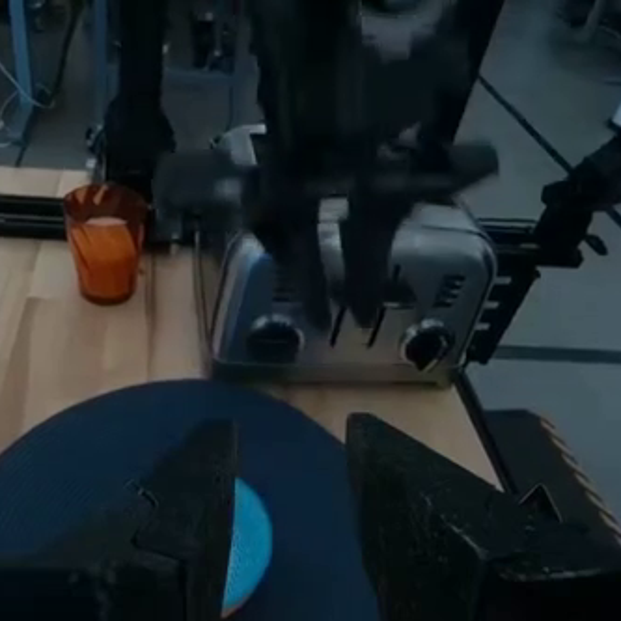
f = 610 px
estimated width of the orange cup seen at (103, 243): 0.078 metres
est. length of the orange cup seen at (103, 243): 0.138 metres
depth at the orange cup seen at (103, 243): 0.644 metres
